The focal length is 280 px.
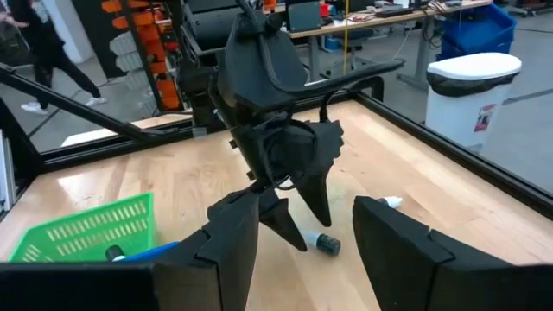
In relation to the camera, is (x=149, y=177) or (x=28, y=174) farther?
(x=28, y=174)

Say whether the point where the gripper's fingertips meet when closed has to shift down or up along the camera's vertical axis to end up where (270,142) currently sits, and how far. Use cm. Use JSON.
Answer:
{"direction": "up", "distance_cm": 3.4}

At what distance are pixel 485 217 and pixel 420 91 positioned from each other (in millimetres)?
2818

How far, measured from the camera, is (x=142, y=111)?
9.040ft

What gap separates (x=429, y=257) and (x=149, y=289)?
55 millimetres

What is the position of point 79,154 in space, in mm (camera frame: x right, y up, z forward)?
(-418, 6, 584)

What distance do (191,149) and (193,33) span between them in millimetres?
346

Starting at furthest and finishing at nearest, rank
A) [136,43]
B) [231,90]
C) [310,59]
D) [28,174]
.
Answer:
1. [310,59]
2. [136,43]
3. [28,174]
4. [231,90]

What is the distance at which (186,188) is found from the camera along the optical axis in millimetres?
467

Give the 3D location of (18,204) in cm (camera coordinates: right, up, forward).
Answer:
(-45.9, -8.3, 48.9)

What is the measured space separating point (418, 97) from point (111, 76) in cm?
408.0

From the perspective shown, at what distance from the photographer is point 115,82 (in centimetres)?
401.1

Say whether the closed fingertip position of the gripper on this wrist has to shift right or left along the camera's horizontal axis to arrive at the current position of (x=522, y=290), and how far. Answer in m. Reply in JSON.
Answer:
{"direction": "right", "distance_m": 0.025}

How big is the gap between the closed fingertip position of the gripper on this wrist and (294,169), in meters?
0.176

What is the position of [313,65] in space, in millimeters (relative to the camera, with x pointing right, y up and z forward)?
(324, 853, 2594)

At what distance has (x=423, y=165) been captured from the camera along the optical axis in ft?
1.451

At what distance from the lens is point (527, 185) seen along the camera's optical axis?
0.356 m

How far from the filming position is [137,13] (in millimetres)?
2174

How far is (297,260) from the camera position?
32.3 centimetres

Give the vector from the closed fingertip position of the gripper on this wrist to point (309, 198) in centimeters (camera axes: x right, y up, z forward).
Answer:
(2.8, -3.2, 23.5)

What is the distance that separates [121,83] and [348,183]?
434.4 cm

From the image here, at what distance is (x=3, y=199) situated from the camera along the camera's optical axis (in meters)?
0.479

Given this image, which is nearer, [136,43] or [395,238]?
[395,238]

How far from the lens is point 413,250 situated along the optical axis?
0.066m

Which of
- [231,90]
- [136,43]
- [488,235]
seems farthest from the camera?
[136,43]

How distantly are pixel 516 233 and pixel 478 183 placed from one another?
9.2 centimetres

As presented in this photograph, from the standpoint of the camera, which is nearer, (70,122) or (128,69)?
(128,69)
